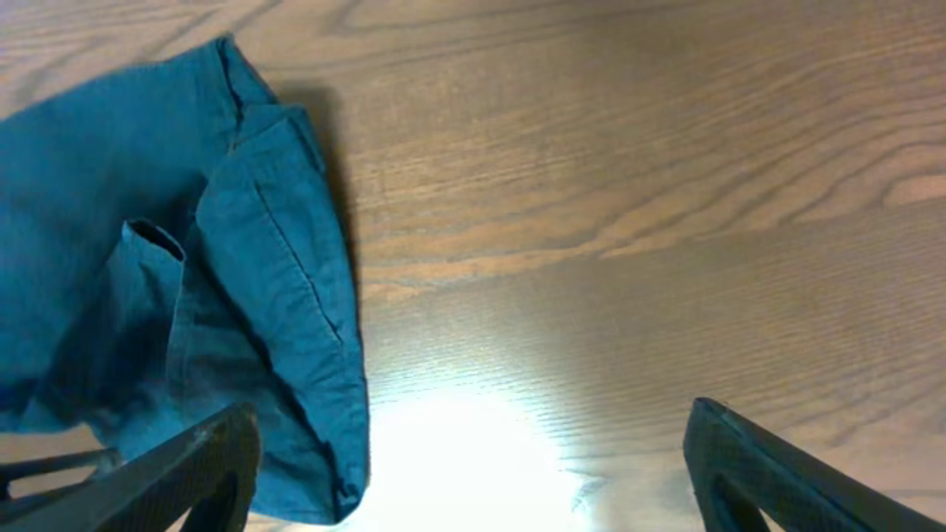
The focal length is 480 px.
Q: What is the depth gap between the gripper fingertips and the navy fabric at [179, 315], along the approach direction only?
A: 23.5 cm
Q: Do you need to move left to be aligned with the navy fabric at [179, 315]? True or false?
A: true
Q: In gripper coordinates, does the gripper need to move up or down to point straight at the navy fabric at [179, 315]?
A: down
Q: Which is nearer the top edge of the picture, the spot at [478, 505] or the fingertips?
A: the fingertips
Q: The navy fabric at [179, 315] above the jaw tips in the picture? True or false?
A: true
